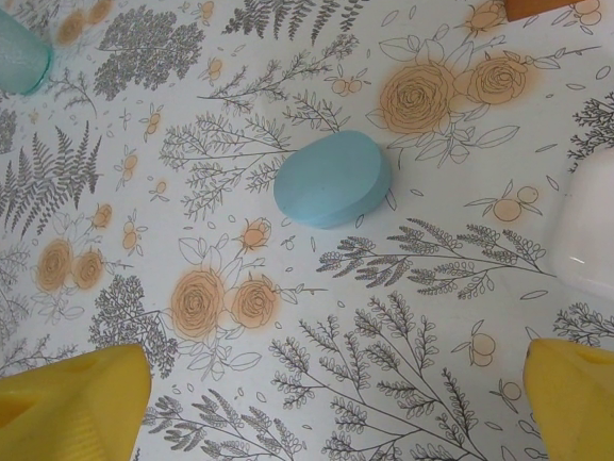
Input: Which side of the teal cup would you tap to send it toward the middle of the picture, right or left?
Output: Left.
Input: Compared with the spot now at the image centre, does the teal cup slip out of the picture earlier or later when the camera turns right?
Output: Earlier.
